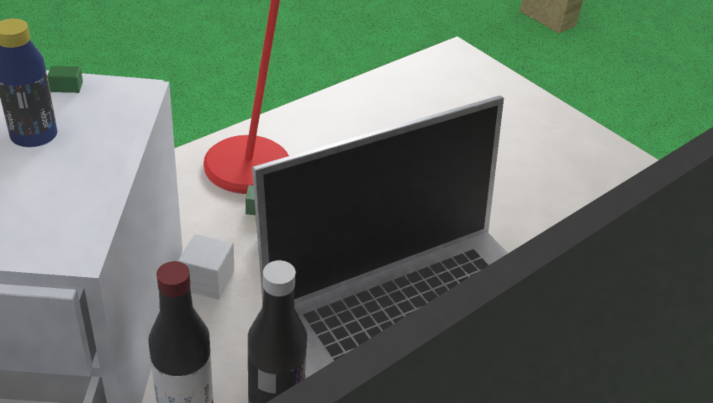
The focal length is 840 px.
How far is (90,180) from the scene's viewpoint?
81.0cm

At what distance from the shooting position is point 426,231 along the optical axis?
3.634 feet

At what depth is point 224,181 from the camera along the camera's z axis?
3.955 feet

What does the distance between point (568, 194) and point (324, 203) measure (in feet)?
1.499

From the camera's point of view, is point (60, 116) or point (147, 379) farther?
point (147, 379)

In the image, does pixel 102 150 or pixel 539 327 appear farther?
pixel 102 150

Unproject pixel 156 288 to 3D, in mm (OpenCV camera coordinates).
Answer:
(-230, 100, 968)

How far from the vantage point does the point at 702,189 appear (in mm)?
631

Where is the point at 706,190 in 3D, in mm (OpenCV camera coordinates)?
(266, -9, 639)

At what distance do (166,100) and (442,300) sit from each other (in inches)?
21.89

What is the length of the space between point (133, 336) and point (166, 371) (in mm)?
67

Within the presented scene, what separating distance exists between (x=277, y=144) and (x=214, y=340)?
372 mm

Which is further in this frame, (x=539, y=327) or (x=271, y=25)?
(x=271, y=25)

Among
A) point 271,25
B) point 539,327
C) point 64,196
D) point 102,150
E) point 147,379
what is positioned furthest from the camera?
point 271,25

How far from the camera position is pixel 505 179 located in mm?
1288

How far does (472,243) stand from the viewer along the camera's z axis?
3.795 ft

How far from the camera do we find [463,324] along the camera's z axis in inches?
18.56

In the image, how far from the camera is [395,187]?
103.7 cm

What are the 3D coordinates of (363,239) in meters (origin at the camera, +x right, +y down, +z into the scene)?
(0.009, 0.048, 1.053)

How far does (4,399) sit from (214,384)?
224 millimetres

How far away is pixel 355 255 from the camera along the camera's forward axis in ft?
3.477

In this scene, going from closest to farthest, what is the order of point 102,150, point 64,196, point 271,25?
point 64,196
point 102,150
point 271,25

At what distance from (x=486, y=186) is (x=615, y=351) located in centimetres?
42.8
